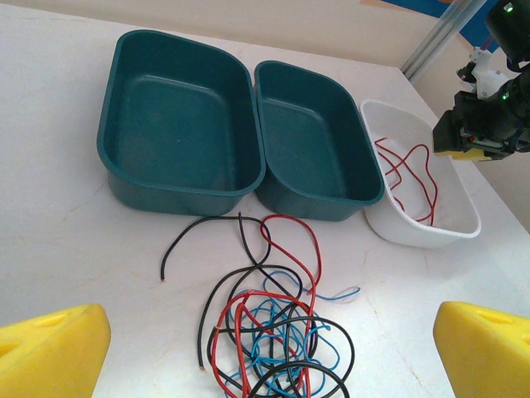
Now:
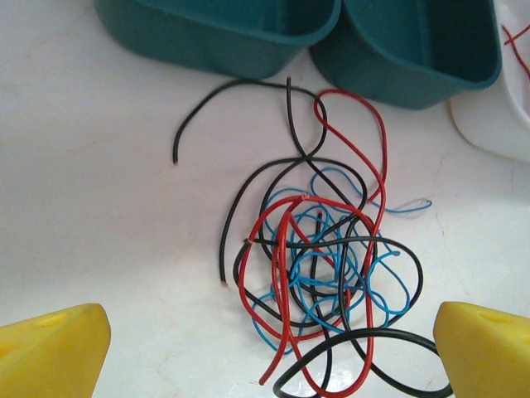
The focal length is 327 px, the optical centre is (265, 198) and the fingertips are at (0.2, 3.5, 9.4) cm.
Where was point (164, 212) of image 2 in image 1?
[156, 317]
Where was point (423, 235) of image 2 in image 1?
[359, 315]
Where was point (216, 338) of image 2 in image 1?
out of view
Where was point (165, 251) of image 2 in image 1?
[157, 346]
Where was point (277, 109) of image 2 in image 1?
[233, 234]
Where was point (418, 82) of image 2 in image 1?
[328, 205]
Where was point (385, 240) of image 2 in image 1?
[321, 319]
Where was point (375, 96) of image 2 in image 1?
[305, 216]
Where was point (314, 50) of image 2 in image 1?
[257, 191]
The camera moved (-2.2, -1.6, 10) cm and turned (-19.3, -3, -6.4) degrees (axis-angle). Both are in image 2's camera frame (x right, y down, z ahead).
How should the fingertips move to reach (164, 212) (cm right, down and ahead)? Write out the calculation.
In image 1: (156, 317)
Lens distortion: small
Without the rotation = (156, 317) rotated by (19.3, 3, 6.4) degrees = (174, 190)
Shift in y = 190 - 212 = -22 px
Pixels from centre = 190 - 198 = -8 px
Depth = (focal length * move down - pixels from centre * move ahead) / shift = (327 * (-1.6) - (-8) * 10) / (-22) = (-523.2 - (-80)) / (-22) = -443.2 / (-22) = 20.1 cm
Right of the camera = (x - centre x) * depth / focal length = (164 - 265) * 20.1 / 327 = -6.2 cm
Down from the camera = (y - centre y) * depth / focal length = (212 - 198) * 20.1 / 327 = 0.9 cm
Offset = (right, down, depth) - fingertips = (-6.2, 0.9, 20.1) - (0.2, 3.5, 9.4) = (-6.4, -2.6, 10.7) cm
Between the fingers? no
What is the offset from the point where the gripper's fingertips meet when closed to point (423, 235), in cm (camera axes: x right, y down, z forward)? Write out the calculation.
In image 1: (359, 315)
Lens distortion: small
Without the rotation = (359, 315) rotated by (19.3, 3, 6.4) degrees = (364, 211)
Shift in x = 364 - 423 = -59 px
Pixels from centre = 364 - 265 = 99 px
Depth = (focal length * move right - pixels from centre * move ahead) / shift = (327 * (-2.2) - 99 * 10) / (-59) = (-719.4 - 990) / (-59) = -1709.4 / (-59) = 29.0 cm
Right of the camera ≈ 14.2 cm
Down from the camera ≈ 3.3 cm
Offset = (right, down, depth) - fingertips = (14.2, 3.3, 29.0) - (0.2, 3.5, 9.4) = (14.0, -0.2, 19.6) cm
Between the fingers? no
